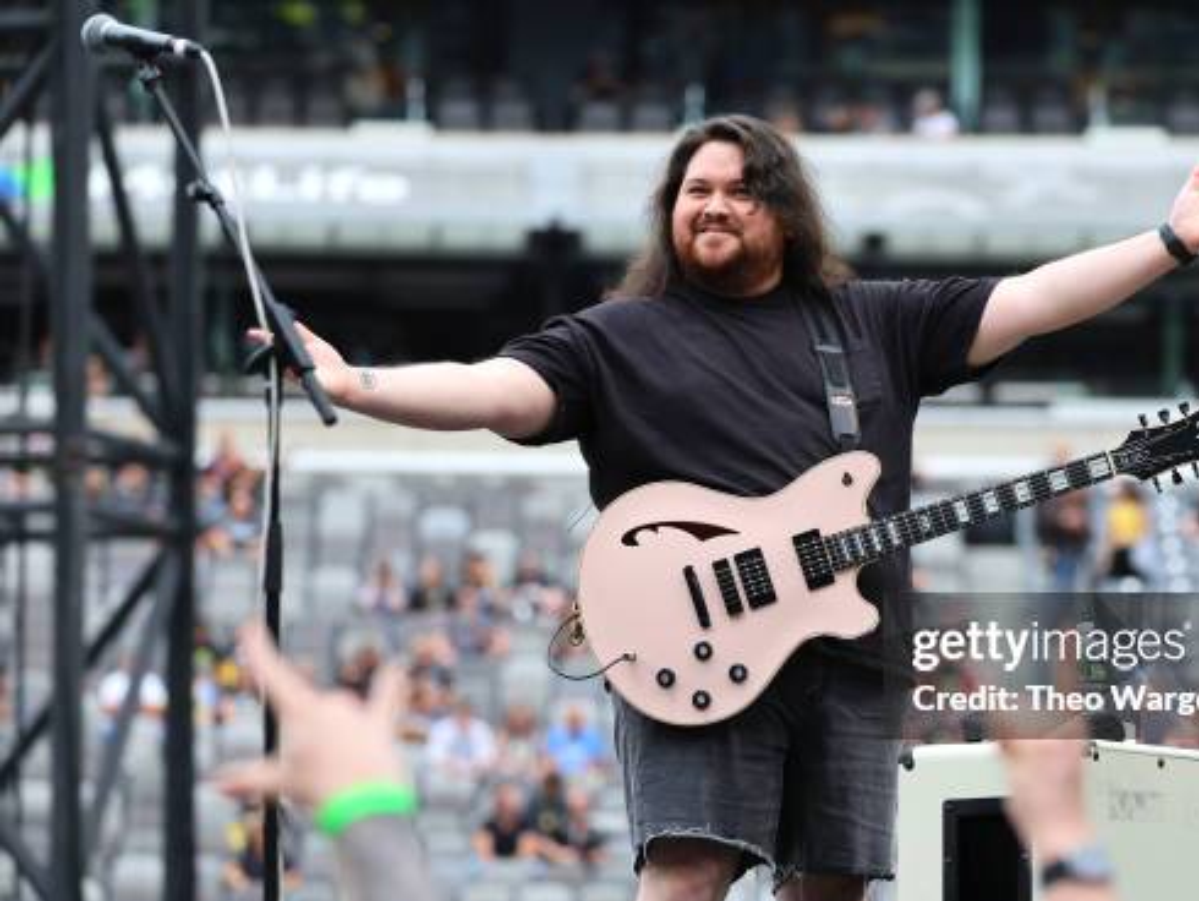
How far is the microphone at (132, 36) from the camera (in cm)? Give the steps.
Edge pixels: (81, 28), (202, 51)
Real size parallel to the image plane ≈ 22.1 cm
Apparent size = sqrt((202 - 81)^2 + (51 - 28)^2) = 123 px
Focal length ≈ 3590 px
Distance = focal length * real size / apparent size = 3590 * 22.1 / 123 = 645.0 cm
